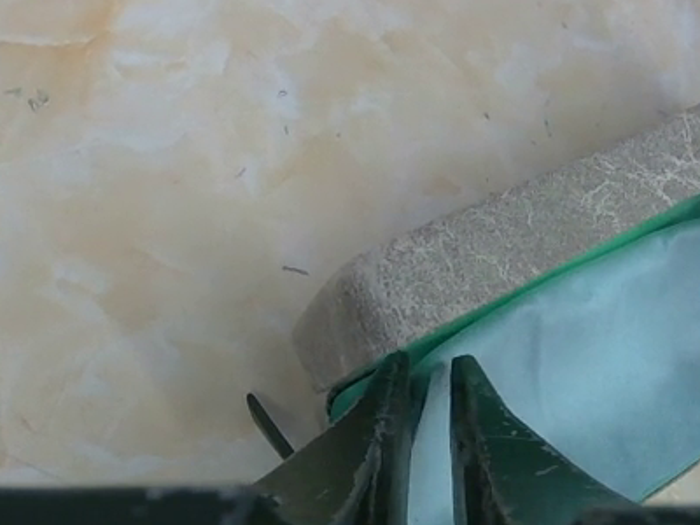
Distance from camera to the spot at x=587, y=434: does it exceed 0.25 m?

no

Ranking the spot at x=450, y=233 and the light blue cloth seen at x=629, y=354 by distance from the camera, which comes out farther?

light blue cloth seen at x=629, y=354

